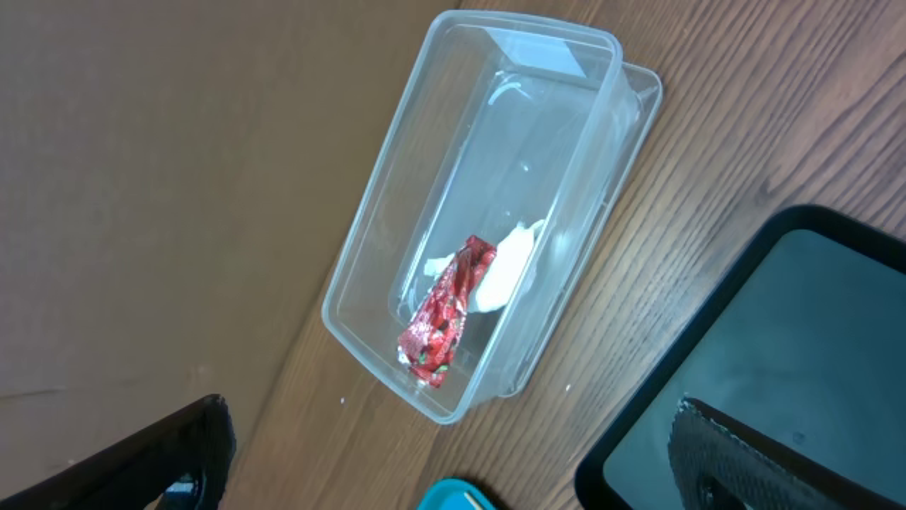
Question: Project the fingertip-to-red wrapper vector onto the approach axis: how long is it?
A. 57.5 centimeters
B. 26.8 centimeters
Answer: B. 26.8 centimeters

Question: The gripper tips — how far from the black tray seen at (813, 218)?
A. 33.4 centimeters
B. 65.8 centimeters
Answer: A. 33.4 centimeters

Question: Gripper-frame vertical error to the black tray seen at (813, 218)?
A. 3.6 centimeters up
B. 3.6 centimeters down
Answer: B. 3.6 centimeters down

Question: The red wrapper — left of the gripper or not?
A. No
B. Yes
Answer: B. Yes

